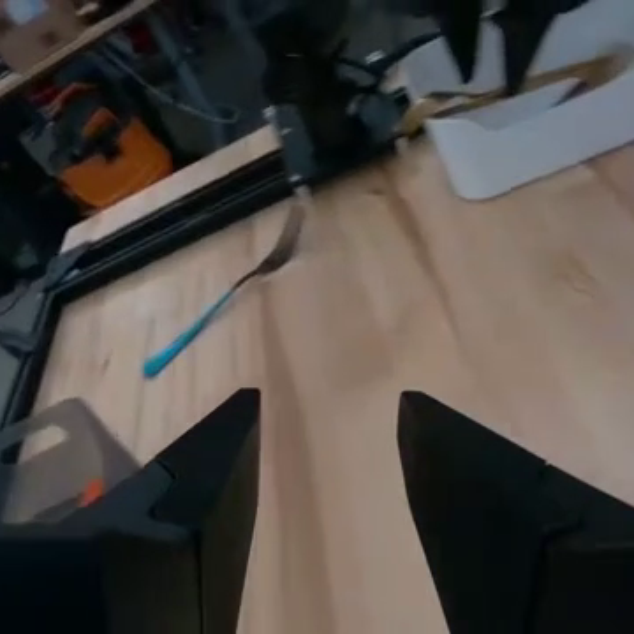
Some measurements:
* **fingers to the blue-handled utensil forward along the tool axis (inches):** 16.6
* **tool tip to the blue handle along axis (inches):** 14.3
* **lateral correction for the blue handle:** left
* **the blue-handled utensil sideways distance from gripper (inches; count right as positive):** -0.7
